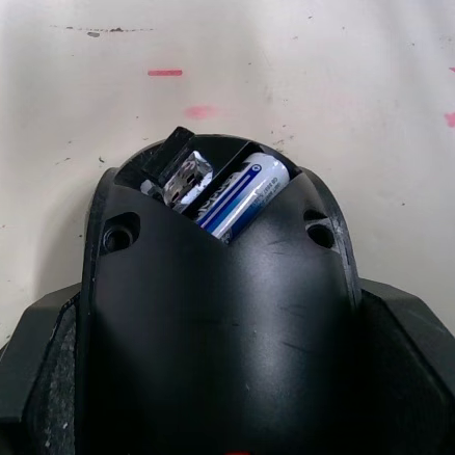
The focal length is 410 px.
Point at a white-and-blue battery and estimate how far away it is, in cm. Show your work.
Location: (250, 187)
Edges: (225, 180), (259, 212)
Apparent span = sqrt((259 - 225)^2 + (212 - 180)^2) = 47 px
Real span: about 1.1 cm
Depth = focal length * real span / apparent span = 410 * 1.1 / 47 = 9.6 cm
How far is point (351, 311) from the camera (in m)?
0.083
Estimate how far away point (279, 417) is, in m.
0.074
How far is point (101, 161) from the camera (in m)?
0.123
